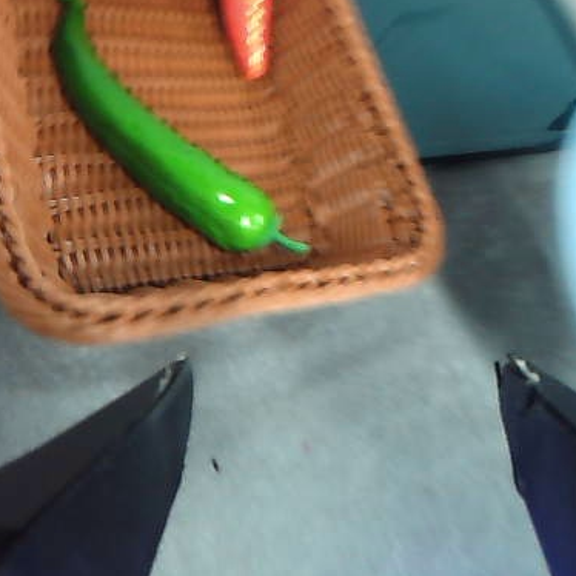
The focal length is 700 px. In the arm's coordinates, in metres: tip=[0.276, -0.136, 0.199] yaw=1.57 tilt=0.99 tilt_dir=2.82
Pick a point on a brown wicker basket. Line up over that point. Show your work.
Brown wicker basket: pixel (85, 259)
Spot straight below the gripper: (147, 535)
Error right in the picture ≈ -0.044 m
Error up in the picture ≈ 0.105 m
Picture right, in the arm's axes = (cos(yaw), sin(yaw)) = (cos(1.57), sin(1.57)) = (0.001, 1.000)
Picture up, in the arm's axes = (-sin(yaw), cos(yaw)) = (-1.000, 0.001)
Move = error right × picture right + error up × picture up = -0.044 × (0.001, 1.000) + 0.105 × (-1.000, 0.001) = (-0.105, -0.044) m
Target = tip + move = (0.276, -0.136) + (-0.105, -0.044) = (0.171, -0.180) m
Distance to move = √((-0.105)² + (-0.044)²) = 0.114 m
Lined up to begin with (within 0.02 m)? 0.114 ≥ 0.02, so no
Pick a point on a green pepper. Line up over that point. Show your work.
Green pepper: pixel (236, 214)
Spot straight below the gripper: (147, 535)
Error right in the picture ≈ 0.011 m
Error up in the picture ≈ 0.124 m
Picture right, in the arm's axes = (cos(yaw), sin(yaw)) = (cos(1.57), sin(1.57)) = (0.001, 1.000)
Picture up, in the arm's axes = (-sin(yaw), cos(yaw)) = (-1.000, 0.001)
Move = error right × picture right + error up × picture up = 0.011 × (0.001, 1.000) + 0.124 × (-1.000, 0.001) = (-0.124, 0.011) m
Target = tip + move = (0.276, -0.136) + (-0.124, 0.011) = (0.152, -0.125) m
Distance to move = √((-0.124)² + 0.011²) = 0.124 m
Lined up to begin with (within 0.02 m)? 0.124 ≥ 0.02, so no
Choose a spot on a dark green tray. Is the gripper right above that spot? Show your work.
Dark green tray: pixel (488, 66)
Spot straight below the gripper: (147, 535)
Error right in the picture ≈ 0.192 m
Error up in the picture ≈ 0.321 m
Picture right, in the arm's axes = (cos(yaw), sin(yaw)) = (cos(1.57), sin(1.57)) = (0.001, 1.000)
Picture up, in the arm's axes = (-sin(yaw), cos(yaw)) = (-1.000, 0.001)
Move = error right × picture right + error up × picture up = 0.192 × (0.001, 1.000) + 0.321 × (-1.000, 0.001) = (-0.321, 0.192) m
Target = tip + move = (0.276, -0.136) + (-0.321, 0.192) = (-0.045, 0.056) m
Distance to move = √((-0.321)² + 0.192²) = 0.374 m
Lined up (within 0.02 m)? 0.374 ≥ 0.02, so no
